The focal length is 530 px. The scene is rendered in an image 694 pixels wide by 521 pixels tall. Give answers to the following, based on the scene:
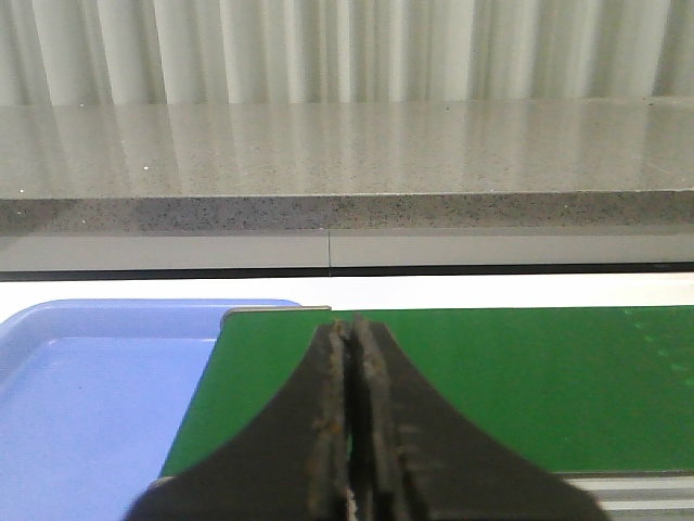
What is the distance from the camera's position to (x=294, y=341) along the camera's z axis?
1.124 ft

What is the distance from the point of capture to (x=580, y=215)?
0.536 m

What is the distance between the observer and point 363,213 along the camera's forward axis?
53.9 cm

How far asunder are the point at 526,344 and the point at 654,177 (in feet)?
1.071

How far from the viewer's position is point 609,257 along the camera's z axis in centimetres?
56.0

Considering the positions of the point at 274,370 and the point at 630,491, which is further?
the point at 274,370

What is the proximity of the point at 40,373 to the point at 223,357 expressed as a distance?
19.0cm

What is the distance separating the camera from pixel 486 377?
1.010 feet

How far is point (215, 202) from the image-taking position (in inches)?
20.95

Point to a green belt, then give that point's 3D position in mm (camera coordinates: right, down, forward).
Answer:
[455, 380], at (62, 81, 306)

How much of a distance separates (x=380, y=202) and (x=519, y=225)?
0.144m

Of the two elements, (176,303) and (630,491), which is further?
(176,303)

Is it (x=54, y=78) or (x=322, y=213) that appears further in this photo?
(x=54, y=78)

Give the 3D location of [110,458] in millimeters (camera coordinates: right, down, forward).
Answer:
(-151, 139, 342)

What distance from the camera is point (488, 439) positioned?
0.227ft

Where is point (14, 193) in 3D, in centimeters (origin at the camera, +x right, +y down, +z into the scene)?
(-33.6, -4.6, 54.5)

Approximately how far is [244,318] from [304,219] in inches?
7.55

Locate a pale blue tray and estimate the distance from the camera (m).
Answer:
(88,402), 0.389 m

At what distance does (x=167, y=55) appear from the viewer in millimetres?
963
